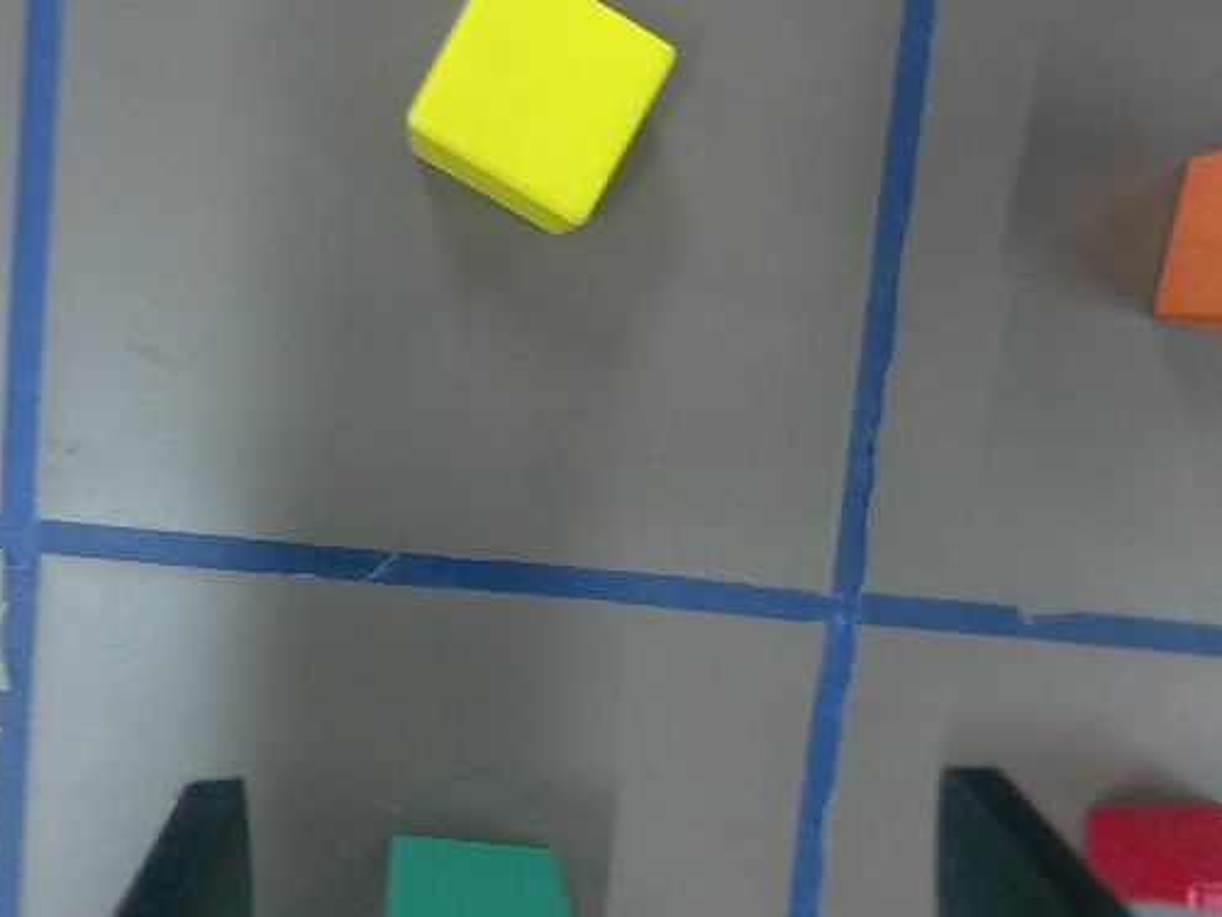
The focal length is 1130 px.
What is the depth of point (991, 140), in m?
0.330
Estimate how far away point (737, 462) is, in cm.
33.4
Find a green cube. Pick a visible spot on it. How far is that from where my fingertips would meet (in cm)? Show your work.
Where the fingertips would meet: pixel (584, 800), depth ≈ 16.0 cm
Green cube: pixel (476, 908), depth ≈ 30.0 cm
Ahead = object depth - fingertip depth = 30.0 - 16.0 = 14.0 cm
Right of the fingertips ≈ -1.8 cm
Down from the fingertips ≈ 7.9 cm
Distance = √(ahead² + right² + down²) = √(14.0² + (-1.8)² + 7.9²) = 16.2 cm
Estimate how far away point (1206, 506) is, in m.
0.344
